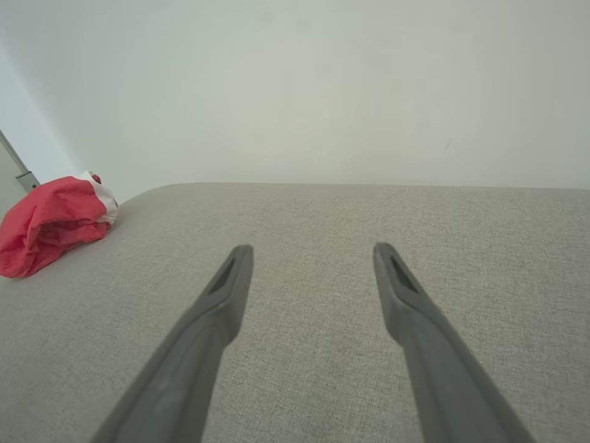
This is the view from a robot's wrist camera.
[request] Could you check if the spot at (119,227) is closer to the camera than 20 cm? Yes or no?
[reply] No.
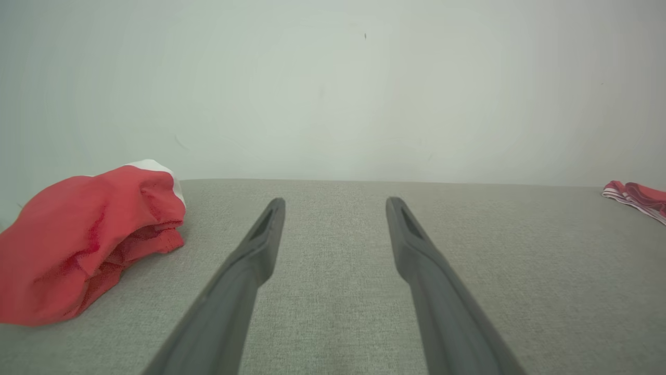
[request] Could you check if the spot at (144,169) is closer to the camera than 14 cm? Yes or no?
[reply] No.
